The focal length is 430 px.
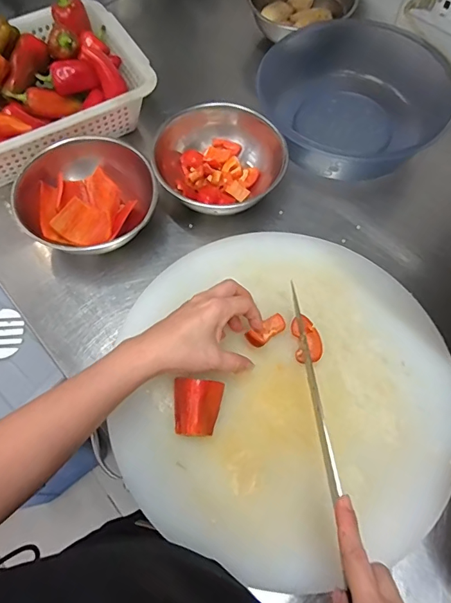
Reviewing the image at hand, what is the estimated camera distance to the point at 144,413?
18.02 inches

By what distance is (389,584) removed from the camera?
1.123 ft

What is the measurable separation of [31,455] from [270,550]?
0.751 ft

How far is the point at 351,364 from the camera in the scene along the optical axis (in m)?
0.49

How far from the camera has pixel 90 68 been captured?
1.912ft

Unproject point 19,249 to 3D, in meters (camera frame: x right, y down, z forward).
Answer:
(-0.285, -0.072, 0.585)

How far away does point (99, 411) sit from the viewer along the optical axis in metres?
0.38

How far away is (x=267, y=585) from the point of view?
39.5cm

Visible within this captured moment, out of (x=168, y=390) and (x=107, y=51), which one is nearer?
(x=168, y=390)

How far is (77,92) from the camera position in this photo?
2.017ft

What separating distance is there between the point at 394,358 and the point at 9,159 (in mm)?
532

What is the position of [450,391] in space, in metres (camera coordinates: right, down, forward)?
(0.235, 0.094, 0.470)

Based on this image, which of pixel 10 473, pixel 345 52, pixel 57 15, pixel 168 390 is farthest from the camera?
pixel 345 52

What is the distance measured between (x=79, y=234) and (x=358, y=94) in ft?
1.56

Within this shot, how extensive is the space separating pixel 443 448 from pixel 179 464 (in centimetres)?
26.4

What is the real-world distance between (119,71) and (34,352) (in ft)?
1.61

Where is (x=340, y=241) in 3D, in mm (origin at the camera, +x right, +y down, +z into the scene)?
(153, -80, 577)

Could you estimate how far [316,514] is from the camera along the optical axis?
16.42 inches

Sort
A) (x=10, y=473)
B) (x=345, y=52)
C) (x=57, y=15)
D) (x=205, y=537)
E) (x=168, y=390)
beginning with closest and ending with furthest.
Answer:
(x=10, y=473)
(x=205, y=537)
(x=168, y=390)
(x=57, y=15)
(x=345, y=52)

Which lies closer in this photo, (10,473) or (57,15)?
(10,473)

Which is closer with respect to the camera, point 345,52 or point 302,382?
point 302,382

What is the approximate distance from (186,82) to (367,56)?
44.3cm

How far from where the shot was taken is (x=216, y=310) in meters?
0.42
